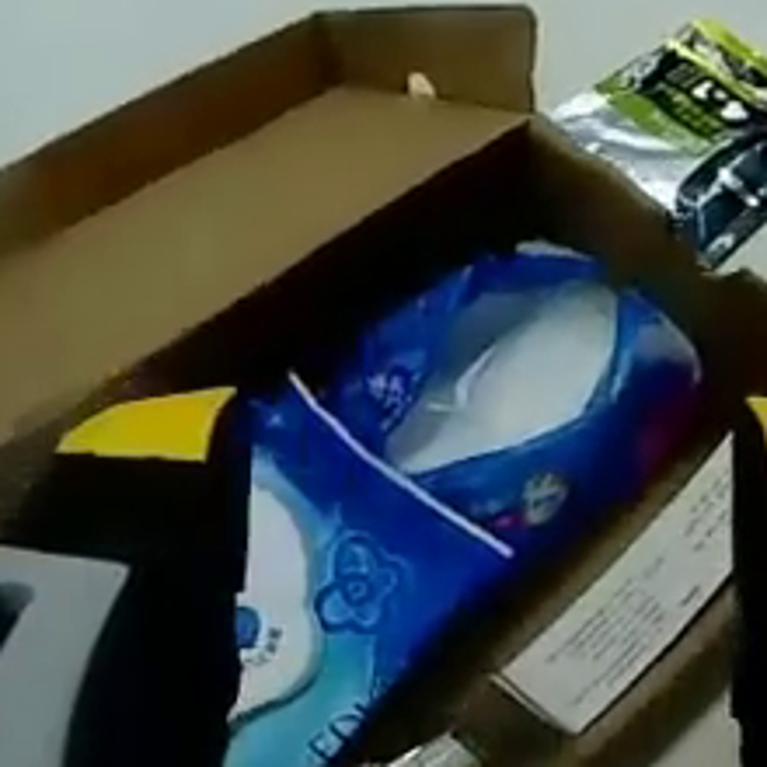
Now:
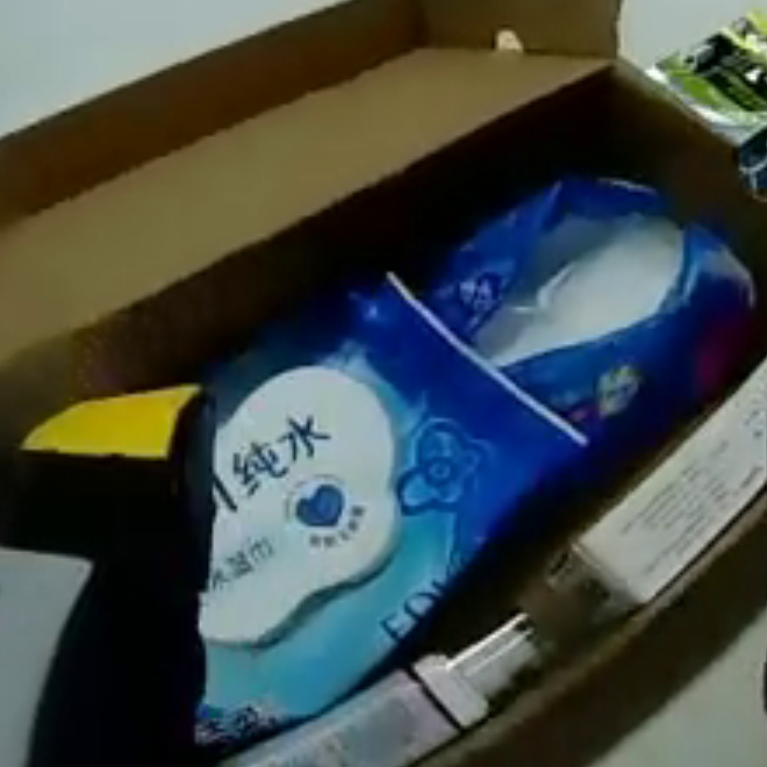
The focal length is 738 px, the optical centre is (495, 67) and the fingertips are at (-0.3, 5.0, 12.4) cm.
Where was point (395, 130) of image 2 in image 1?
[303, 199]
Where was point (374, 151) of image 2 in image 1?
[281, 226]
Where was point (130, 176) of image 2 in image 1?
[29, 261]
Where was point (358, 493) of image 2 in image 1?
[274, 616]
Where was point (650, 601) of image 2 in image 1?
[579, 732]
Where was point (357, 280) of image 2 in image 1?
[257, 385]
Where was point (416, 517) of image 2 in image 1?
[336, 636]
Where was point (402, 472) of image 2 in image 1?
[319, 588]
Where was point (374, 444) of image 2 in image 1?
[287, 562]
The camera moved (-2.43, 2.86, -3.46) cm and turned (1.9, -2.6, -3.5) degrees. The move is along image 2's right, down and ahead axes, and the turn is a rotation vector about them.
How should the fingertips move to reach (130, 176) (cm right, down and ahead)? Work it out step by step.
In image 1: (29, 261)
Lens distortion: too large to triangulate
Depth ≈ 31.4 cm
Right of the camera ≈ -17.2 cm
Down from the camera ≈ 5.1 cm
From the fingertips = (right, down, depth) - fingertips = (-17.2, 5.1, 31.4) - (-0.3, 5.0, 12.4) = (-16.9, 0.1, 19.0) cm
Between the fingers? no
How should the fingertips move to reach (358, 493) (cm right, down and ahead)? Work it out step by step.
In image 1: (274, 616)
Lens distortion: too large to triangulate
Depth ≈ 19.3 cm
Right of the camera ≈ -4.1 cm
Down from the camera ≈ 12.8 cm
From the fingertips = (right, down, depth) - fingertips = (-4.1, 12.8, 19.3) - (-0.3, 5.0, 12.4) = (-3.8, 7.8, 6.9) cm
Between the fingers? no
